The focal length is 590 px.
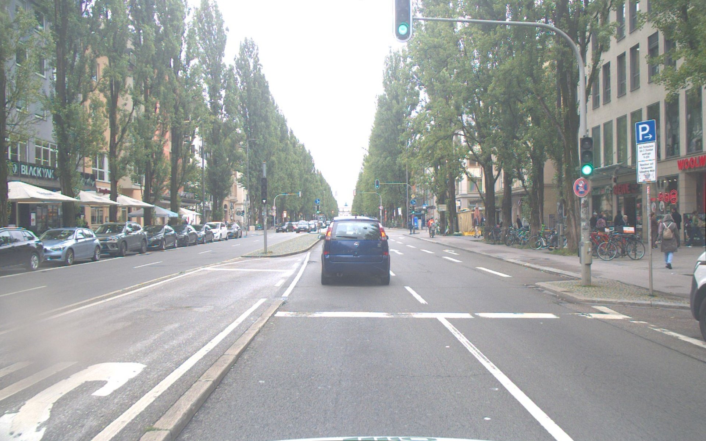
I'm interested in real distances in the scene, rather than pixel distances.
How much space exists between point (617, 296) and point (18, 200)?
102 ft

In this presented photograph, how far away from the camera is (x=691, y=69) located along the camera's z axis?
46.9 feet

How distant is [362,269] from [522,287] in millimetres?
3666

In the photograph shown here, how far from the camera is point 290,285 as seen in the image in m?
14.0

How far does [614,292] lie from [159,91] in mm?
44406

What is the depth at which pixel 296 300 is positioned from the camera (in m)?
11.3

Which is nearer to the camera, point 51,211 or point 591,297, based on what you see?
point 591,297

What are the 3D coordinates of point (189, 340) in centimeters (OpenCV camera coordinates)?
(-211, 147, 739)

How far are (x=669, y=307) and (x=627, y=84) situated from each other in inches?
1116

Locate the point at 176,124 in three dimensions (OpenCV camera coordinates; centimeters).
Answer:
(-1660, -799, 5402)

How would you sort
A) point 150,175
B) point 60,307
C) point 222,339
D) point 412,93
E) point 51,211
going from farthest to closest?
point 412,93 > point 150,175 > point 51,211 > point 60,307 > point 222,339

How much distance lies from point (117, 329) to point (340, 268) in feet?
20.5

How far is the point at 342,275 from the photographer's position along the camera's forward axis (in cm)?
1373

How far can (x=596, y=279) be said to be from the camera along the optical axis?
48.5 feet

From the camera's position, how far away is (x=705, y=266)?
7734 mm

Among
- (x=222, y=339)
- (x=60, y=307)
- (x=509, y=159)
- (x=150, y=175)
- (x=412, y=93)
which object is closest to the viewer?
(x=222, y=339)

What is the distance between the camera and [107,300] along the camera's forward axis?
1099cm

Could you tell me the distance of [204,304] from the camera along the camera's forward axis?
1047 centimetres

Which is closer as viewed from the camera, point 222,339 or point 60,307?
point 222,339

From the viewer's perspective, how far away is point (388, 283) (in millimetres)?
13936

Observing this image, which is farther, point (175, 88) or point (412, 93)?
point (412, 93)

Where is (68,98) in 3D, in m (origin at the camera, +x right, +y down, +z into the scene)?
(-16.93, -6.59, 34.70)

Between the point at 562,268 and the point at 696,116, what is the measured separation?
1704 cm
